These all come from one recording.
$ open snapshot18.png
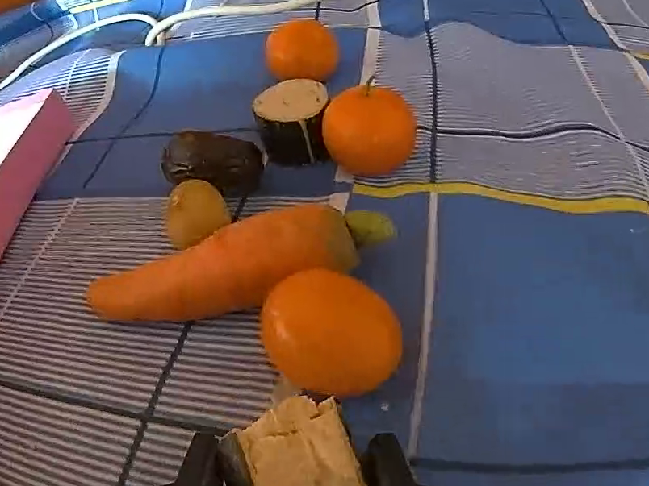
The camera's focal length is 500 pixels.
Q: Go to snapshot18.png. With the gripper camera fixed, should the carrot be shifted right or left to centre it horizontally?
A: Right
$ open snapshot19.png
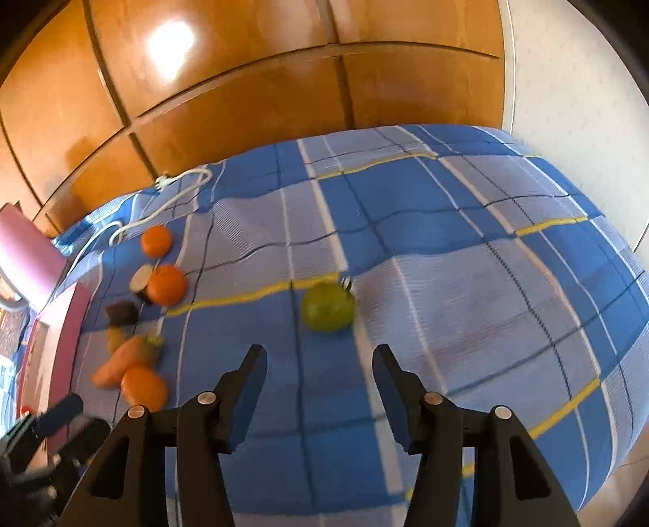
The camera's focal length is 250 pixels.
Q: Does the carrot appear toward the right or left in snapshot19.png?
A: Left
